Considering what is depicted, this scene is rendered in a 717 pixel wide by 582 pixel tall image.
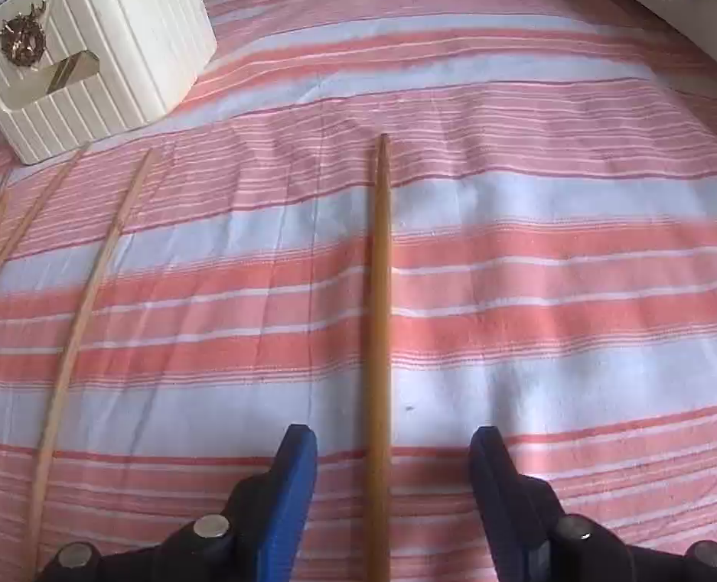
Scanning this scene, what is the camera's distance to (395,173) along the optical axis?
0.196 metres

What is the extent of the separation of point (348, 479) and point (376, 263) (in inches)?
3.03

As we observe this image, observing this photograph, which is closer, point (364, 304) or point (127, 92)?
point (364, 304)

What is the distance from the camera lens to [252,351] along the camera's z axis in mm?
157

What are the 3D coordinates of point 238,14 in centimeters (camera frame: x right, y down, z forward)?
(-11.8, -26.3, 38.2)

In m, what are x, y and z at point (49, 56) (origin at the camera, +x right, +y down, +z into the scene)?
(-0.198, -0.150, 0.223)

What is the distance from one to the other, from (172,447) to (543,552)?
119 mm

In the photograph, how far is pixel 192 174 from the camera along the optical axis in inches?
8.97

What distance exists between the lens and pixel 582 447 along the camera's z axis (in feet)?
0.388

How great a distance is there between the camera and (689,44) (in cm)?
25.3

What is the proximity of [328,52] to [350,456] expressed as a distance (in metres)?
0.259

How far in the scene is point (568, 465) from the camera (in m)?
0.116

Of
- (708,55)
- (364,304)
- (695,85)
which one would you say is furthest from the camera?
(708,55)

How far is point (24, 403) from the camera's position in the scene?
16.0 cm

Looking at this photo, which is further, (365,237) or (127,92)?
(127,92)

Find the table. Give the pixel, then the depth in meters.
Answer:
(630, 258), 0.153 meters

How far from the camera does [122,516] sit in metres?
0.127

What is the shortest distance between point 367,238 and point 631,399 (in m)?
0.109
